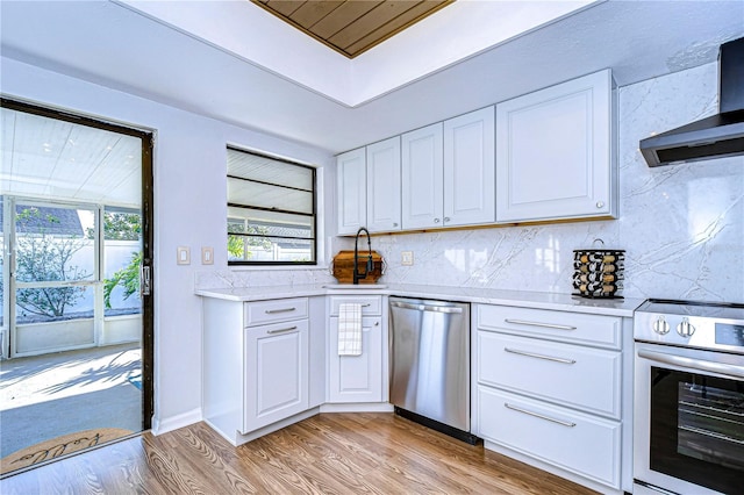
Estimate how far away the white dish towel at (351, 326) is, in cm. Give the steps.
Edges: (349, 303), (349, 356)
Real span ≈ 38.6 cm
Span in the image = 356 - 303 = 53 px
Focal length ≈ 360 px
Depth = focal length × real span / span in the image = 360 × 38.6 / 53 = 262.2 cm
